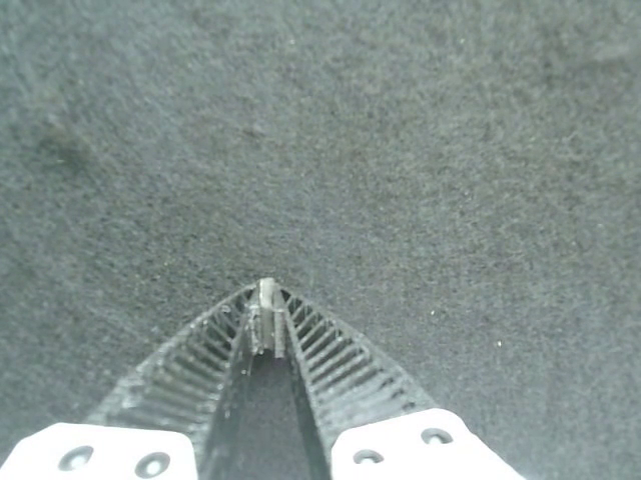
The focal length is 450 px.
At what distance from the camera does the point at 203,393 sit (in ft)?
0.306

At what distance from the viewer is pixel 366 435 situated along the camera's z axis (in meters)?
0.079

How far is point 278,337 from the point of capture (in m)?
0.119

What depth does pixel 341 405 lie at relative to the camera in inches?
3.51

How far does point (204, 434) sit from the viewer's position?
0.274 feet

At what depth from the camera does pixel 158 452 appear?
73 mm

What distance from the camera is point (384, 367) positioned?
0.094 m

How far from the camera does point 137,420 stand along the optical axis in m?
0.086

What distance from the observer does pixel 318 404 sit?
90 millimetres
